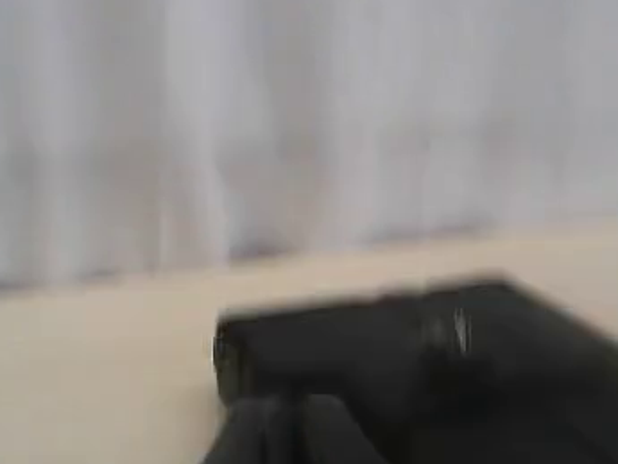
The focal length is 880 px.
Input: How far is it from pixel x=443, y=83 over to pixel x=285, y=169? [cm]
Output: Around 14.9 cm
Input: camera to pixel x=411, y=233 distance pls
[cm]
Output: Around 78.6 cm
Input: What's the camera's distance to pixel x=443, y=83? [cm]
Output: Around 73.2 cm
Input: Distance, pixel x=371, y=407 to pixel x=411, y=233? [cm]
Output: Around 38.5 cm
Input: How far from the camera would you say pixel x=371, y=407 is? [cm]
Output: Around 41.4 cm
